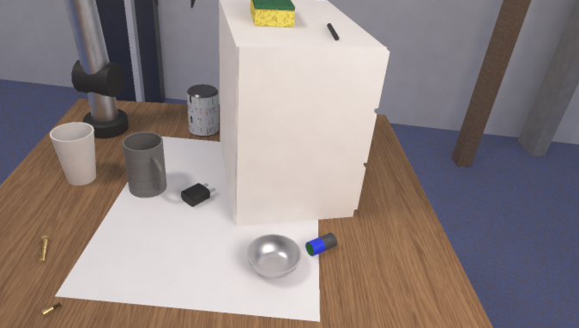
Which is the far one, the mug located at [145, 164] or the can located at [202, 110]?
Answer:
can
camera to the battery located at [321, 244] distance pls
I need it in m. No need to be exact. Leave out the unit.
Answer:
0.73
In this photo, does the point at [480, 278] lie less than 4 metres from the point the shot was taken from? Return a boolean.
Answer:
True
What's the distance to the point at [246, 184] from the camera position? I need it in m. No need to be exact. Leave out the unit.
Answer:
0.74
Does the cup located at [75, 151] fall at a range of less than 0.4 metres from the camera? Return a boolean.
Answer:
False
The point at [479, 234] is how far from the camera? I need it in m. No need to be exact. Leave out the unit.
Answer:
2.28
How much distance separates the camera from the point at [343, 101]? I need it in m. No need to be exact. Leave out the unit.
Answer:
0.69
